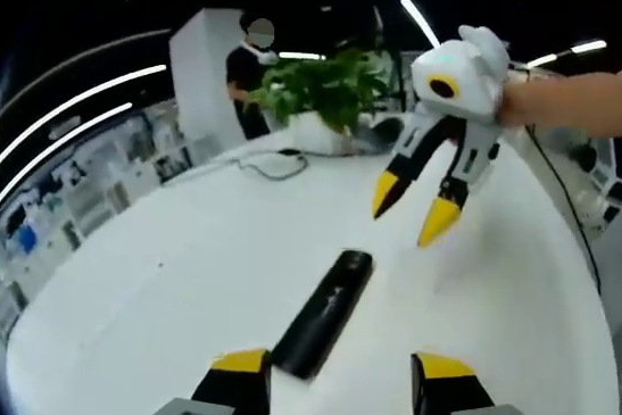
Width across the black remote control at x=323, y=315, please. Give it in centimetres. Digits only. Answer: 4.3
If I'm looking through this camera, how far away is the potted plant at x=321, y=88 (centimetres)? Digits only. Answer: 51.4
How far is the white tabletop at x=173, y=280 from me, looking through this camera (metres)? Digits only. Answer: 0.285
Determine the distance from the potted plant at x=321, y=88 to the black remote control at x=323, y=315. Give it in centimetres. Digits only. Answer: 52.8
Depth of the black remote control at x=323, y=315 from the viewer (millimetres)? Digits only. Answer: 209
